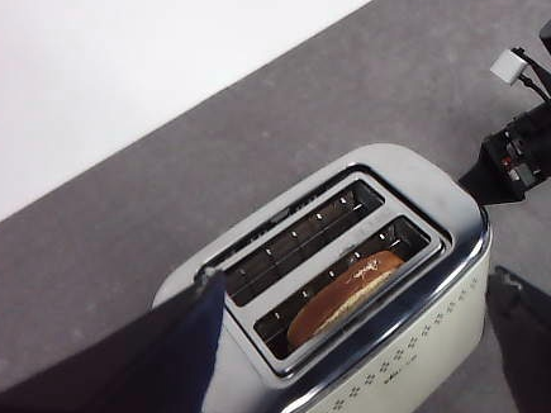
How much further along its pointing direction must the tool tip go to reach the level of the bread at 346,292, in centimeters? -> About 24.4 cm
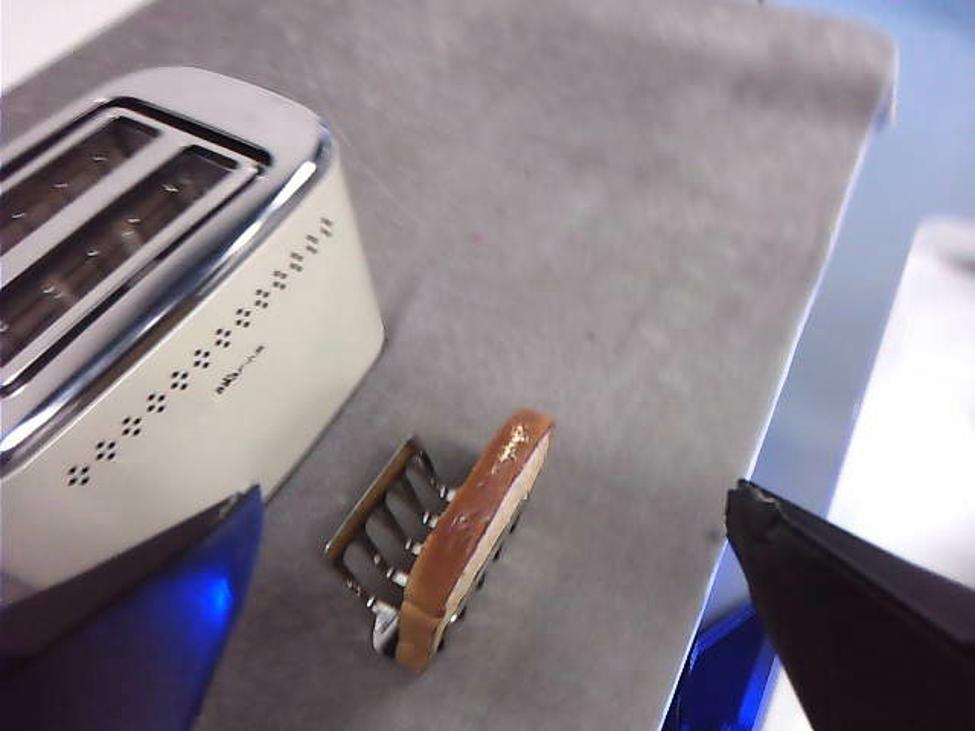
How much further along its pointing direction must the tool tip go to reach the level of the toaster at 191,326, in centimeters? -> About 17.0 cm
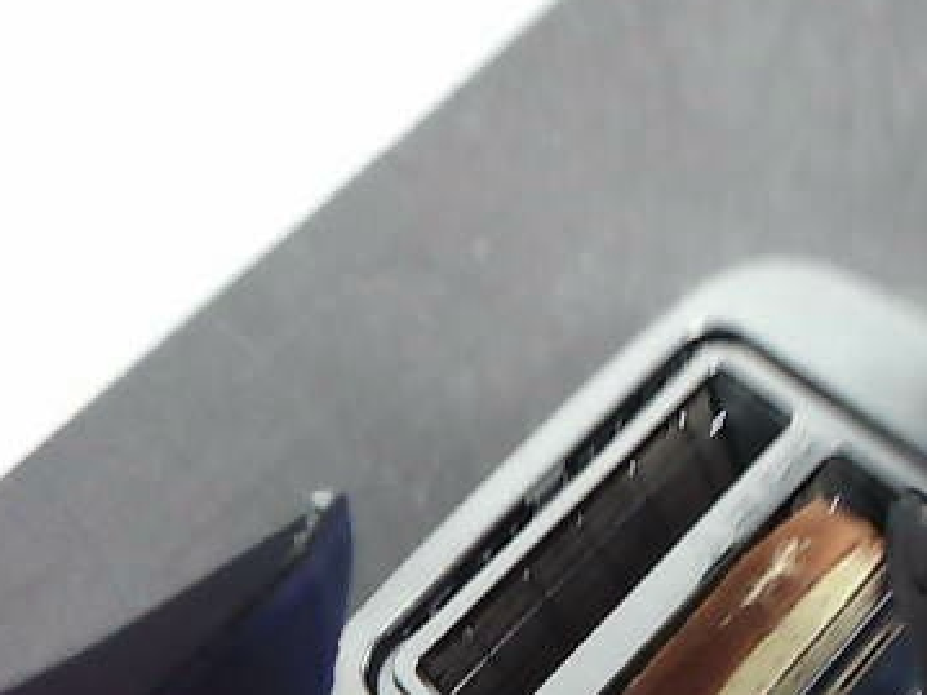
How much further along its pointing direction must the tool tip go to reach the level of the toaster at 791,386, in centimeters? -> About 24.1 cm
